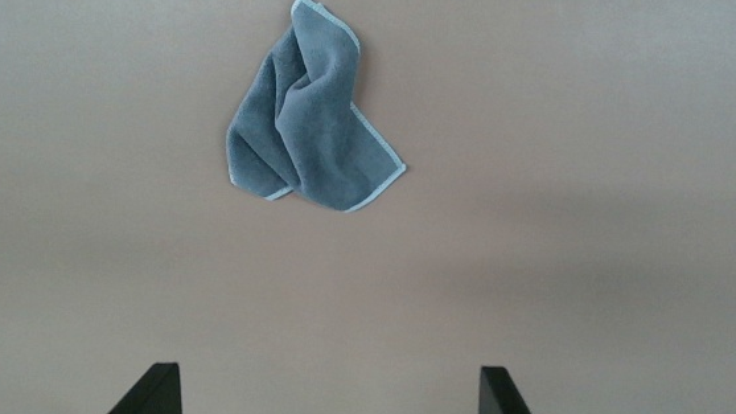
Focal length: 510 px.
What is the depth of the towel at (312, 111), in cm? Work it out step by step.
True size ≈ 16.8 cm
Edge pixels: (254, 81), (398, 156)
Size in the image = sqrt((398 - 254)^2 + (156 - 81)^2) = 162 px
Distance from the camera = focal length * true size / size in the image = 510 * 16.8 / 162 = 52.9 cm
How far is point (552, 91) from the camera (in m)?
0.53
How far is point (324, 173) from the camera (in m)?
0.53
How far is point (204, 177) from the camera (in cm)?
55.7
